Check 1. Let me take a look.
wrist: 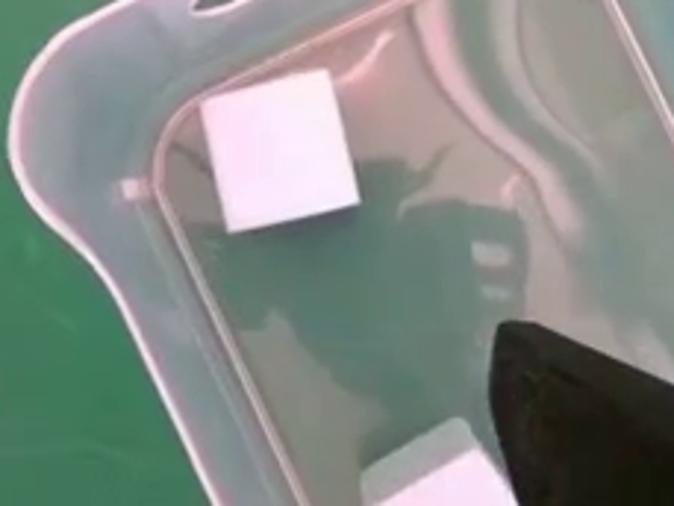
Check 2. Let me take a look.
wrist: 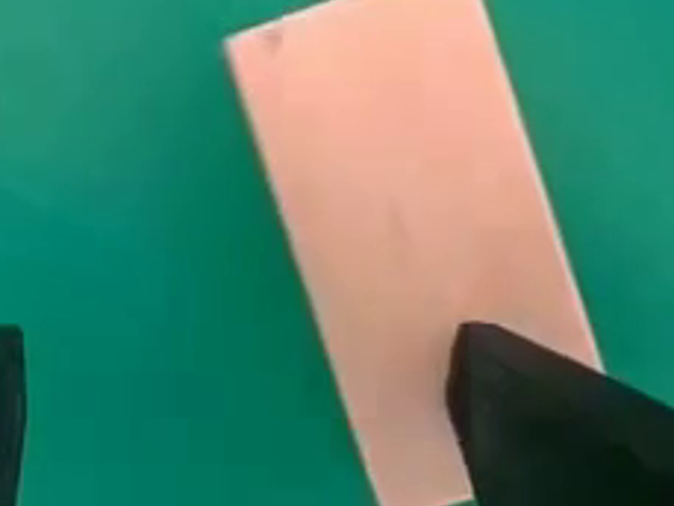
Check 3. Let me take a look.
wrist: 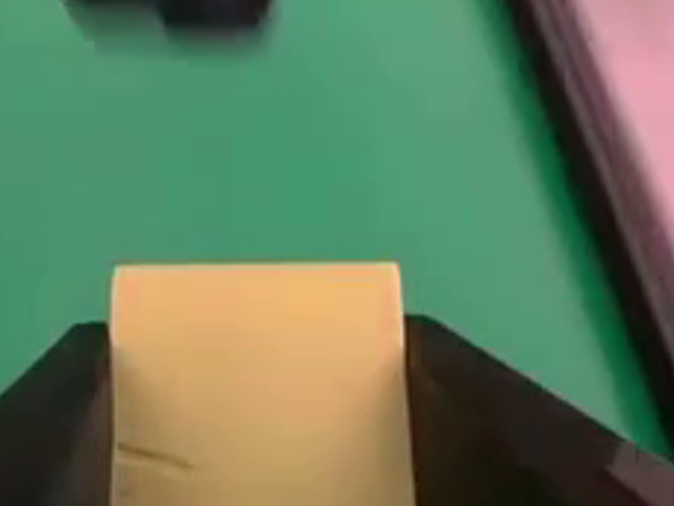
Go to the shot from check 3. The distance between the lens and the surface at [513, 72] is forty-four centimetres.
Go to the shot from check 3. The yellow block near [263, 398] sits twelve centimetres from the camera.
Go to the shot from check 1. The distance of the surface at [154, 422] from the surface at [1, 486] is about five centimetres.
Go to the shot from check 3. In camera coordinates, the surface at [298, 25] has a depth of thirty-nine centimetres.
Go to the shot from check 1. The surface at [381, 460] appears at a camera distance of twenty-six centimetres.
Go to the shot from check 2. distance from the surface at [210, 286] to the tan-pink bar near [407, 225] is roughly three centimetres
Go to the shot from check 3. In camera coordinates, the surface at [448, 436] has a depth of nine centimetres.
